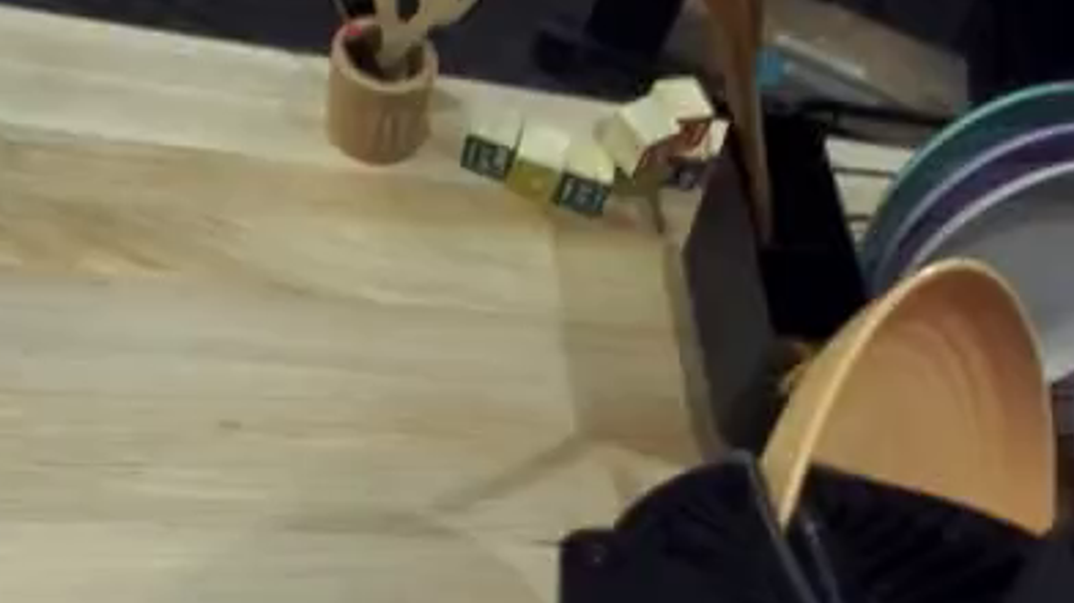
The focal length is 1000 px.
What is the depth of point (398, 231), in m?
0.583
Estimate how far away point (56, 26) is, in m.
0.591
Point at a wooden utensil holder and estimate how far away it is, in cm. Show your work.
Pixel: (379, 105)
Opposite edges: (331, 85), (429, 98)
Size in the image = sqrt((429 - 331)^2 + (98 - 85)^2) = 99 px
Physical size ≈ 5.5 cm
Distance = focal length * physical size / size in the image = 1000 * 5.5 / 99 = 55.6 cm
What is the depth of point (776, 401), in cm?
47.8
